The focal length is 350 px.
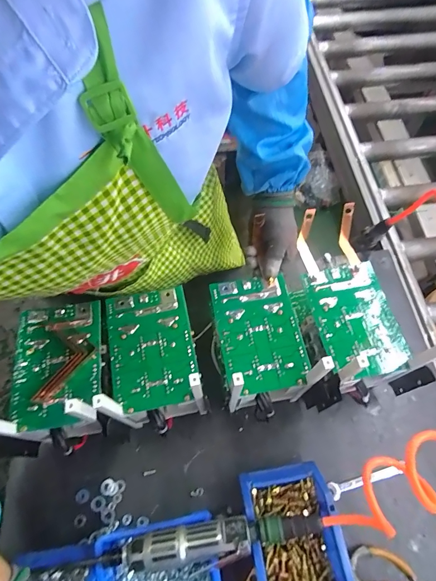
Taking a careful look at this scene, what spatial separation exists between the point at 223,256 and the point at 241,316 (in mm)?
164

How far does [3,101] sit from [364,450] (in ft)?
1.942

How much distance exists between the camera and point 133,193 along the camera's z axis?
0.857 feet

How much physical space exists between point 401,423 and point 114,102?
58.5 cm

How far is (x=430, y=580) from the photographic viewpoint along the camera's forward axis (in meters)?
0.455

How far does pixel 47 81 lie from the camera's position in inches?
6.25

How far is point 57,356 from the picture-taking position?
458 mm

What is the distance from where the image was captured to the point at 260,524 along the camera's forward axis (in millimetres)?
405

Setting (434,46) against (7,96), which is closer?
(7,96)

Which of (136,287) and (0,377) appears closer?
(136,287)

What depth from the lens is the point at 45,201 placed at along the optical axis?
0.215 metres

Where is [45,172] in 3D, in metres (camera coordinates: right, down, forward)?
(-0.105, -0.072, 0.210)

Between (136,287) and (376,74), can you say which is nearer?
(136,287)

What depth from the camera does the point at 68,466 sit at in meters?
0.522

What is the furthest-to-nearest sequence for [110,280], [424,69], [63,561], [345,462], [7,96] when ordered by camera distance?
[424,69], [345,462], [63,561], [110,280], [7,96]

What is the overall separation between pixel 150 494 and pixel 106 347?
0.749 ft

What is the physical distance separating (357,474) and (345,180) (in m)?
0.678

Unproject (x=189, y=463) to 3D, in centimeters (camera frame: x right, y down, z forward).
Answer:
(-4.3, 26.1, 52.3)

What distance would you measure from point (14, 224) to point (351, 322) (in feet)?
1.399

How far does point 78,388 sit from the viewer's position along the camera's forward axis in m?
0.439

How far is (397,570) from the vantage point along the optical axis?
46.0 centimetres

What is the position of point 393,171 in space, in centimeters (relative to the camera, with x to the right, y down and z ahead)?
(56.4, -38.2, 110.9)

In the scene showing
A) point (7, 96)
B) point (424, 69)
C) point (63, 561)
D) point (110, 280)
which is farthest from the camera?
point (424, 69)
